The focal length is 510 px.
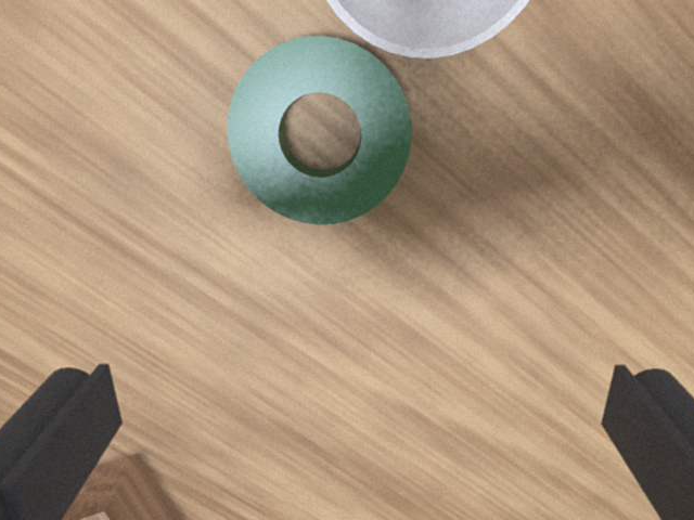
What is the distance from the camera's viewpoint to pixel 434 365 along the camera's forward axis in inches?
9.81

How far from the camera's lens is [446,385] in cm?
25.3

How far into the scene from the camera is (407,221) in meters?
0.225

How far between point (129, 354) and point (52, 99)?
4.69 inches

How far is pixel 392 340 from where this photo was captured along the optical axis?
0.245 metres

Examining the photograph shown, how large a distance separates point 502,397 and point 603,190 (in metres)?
0.112

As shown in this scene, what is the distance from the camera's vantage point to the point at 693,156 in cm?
21.4

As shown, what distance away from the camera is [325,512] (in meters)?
0.281

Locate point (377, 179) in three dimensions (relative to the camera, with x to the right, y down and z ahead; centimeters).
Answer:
(1.2, -3.2, 20.0)

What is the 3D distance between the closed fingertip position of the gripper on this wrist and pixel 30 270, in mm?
199

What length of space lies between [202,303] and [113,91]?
0.098 m

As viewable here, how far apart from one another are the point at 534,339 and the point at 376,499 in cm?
12.4

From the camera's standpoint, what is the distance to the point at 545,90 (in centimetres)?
20.6

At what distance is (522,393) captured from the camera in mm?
254

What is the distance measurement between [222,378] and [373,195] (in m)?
0.122

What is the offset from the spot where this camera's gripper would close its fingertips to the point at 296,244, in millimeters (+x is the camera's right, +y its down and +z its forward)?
(-26, -34, 126)

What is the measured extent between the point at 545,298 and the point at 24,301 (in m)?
0.244

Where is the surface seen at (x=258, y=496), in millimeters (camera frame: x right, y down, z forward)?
(-48, 129, 277)

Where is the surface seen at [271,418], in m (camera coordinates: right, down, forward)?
(-0.038, 0.081, 0.260)

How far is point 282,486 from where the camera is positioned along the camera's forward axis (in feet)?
0.902
